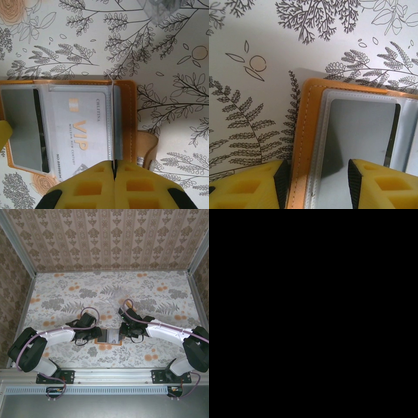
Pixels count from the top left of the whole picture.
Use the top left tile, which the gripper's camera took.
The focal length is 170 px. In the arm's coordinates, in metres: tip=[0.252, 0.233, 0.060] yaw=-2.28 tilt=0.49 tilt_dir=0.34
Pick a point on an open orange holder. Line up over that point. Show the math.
Open orange holder: at (127, 113)
Spot straight below the gripper: (137, 139)
Error right in the image: about -0.008 m
Error up in the image: about 0.020 m
Image right, in the arm's axes = (cos(yaw), sin(yaw)) = (cos(-2.28), sin(-2.28)) = (-0.651, -0.759)
Image up, in the arm's axes = (-sin(yaw), cos(yaw)) = (0.759, -0.651)
Move = error right * image right + error up * image up = -0.008 * (-0.651, -0.759) + 0.020 * (0.759, -0.651) = (0.020, -0.007) m
Goal = tip + move = (0.252, 0.233) + (0.020, -0.007) = (0.272, 0.226) m
Length of the move = sqrt(0.020^2 + (-0.007)^2) = 0.021 m
Lined up to begin with (within 0.02 m)? 0.021 >= 0.02, so no
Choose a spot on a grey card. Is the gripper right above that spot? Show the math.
Grey card: at (19, 117)
Spot straight below the gripper: (137, 139)
Error right in the image: about -0.121 m
Error up in the image: about 0.007 m
Image right, in the arm's axes = (cos(yaw), sin(yaw)) = (cos(-2.28), sin(-2.28)) = (-0.651, -0.759)
Image up, in the arm's axes = (-sin(yaw), cos(yaw)) = (0.759, -0.651)
Move = error right * image right + error up * image up = -0.121 * (-0.651, -0.759) + 0.007 * (0.759, -0.651) = (0.084, 0.087) m
Goal = tip + move = (0.252, 0.233) + (0.084, 0.087) = (0.336, 0.320) m
Length of the move = sqrt(0.084^2 + 0.087^2) = 0.121 m
Lined up (within 0.02 m)? 0.121 >= 0.02, so no
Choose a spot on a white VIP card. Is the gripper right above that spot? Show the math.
White VIP card: at (80, 130)
Spot straight below the gripper: (137, 139)
Error right in the image: about -0.047 m
Error up in the image: about 0.004 m
Image right, in the arm's axes = (cos(yaw), sin(yaw)) = (cos(-2.28), sin(-2.28)) = (-0.651, -0.759)
Image up, in the arm's axes = (-sin(yaw), cos(yaw)) = (0.759, -0.651)
Move = error right * image right + error up * image up = -0.047 * (-0.651, -0.759) + 0.004 * (0.759, -0.651) = (0.034, 0.033) m
Goal = tip + move = (0.252, 0.233) + (0.034, 0.033) = (0.286, 0.266) m
Length of the move = sqrt(0.034^2 + 0.033^2) = 0.047 m
Lined up (within 0.02 m)? 0.047 >= 0.02, so no
